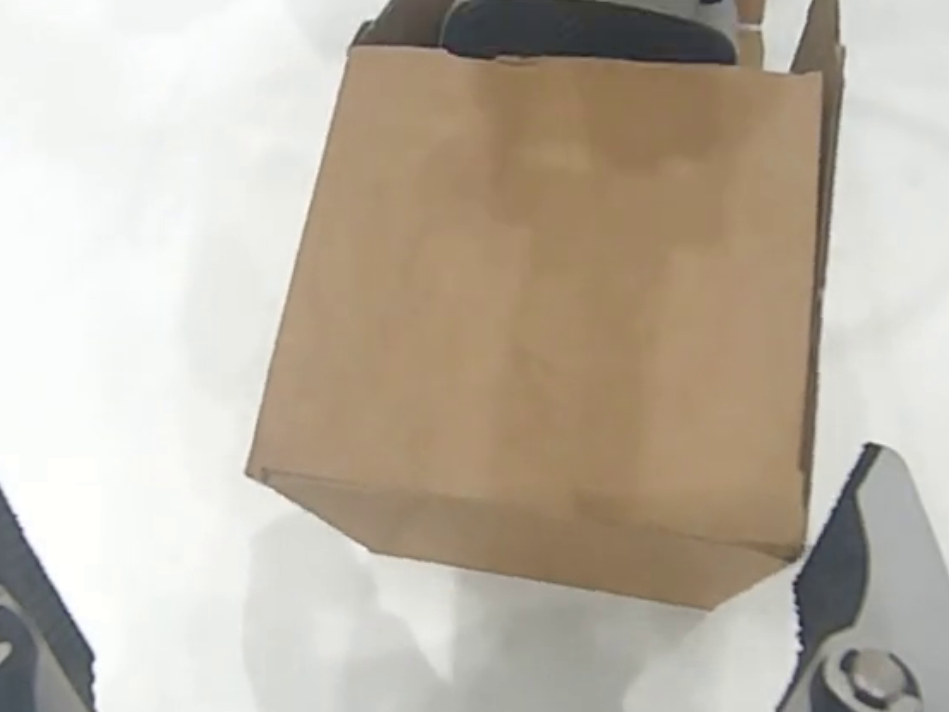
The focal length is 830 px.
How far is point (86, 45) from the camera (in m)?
0.266
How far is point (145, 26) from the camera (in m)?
0.264
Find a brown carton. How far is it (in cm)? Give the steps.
Location: (550, 326)
Endpoints: (301, 244), (821, 286)
Span in the image = sqrt((821 - 301)**2 + (286 - 244)**2) = 522 px
Physical span ~ 8.2 cm
Depth = focal length * physical span / span in the image = 830 * 8.2 / 522 = 13.0 cm
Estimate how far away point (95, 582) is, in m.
0.207
